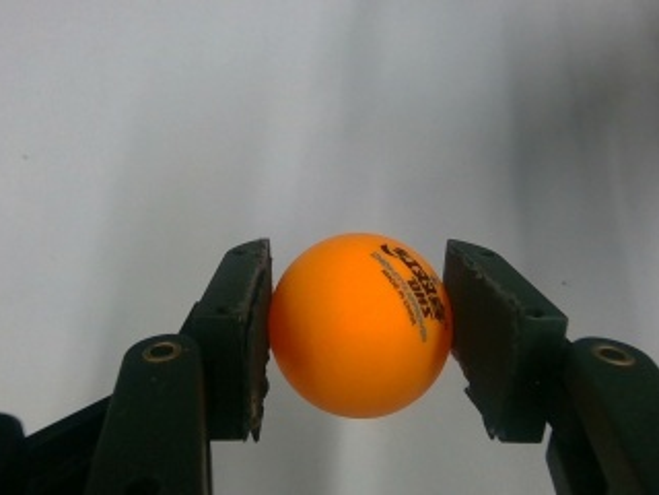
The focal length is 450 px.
Q: Estimate how far from the lens the orange ball near <359, 326> is.
A: Its depth is about 73 millimeters.
Q: Given the spot at pixel <254, 366> and the spot at pixel <136, 79>, return the one farther from the camera.
A: That's the spot at pixel <136, 79>.
Q: More than 100 millimeters between the camera and the spot at pixel <324, 201>? Answer yes or no.
A: yes
Q: Estimate how far the orange ball near <359, 326> lies from the spot at pixel <254, 366> in the physical scene.
A: It's about 20 millimeters.
Q: From where the camera is, is the spot at pixel <657, 25> the more distant one compared to the spot at pixel <478, 273>? Answer yes or no.
A: yes
Q: If I'm looking through this camera, how far away is the spot at pixel <641, 454>?
A: The spot at pixel <641, 454> sits about 48 millimeters away.
Q: How far back from the lens is the spot at pixel <295, 343>?
A: Around 79 millimeters.
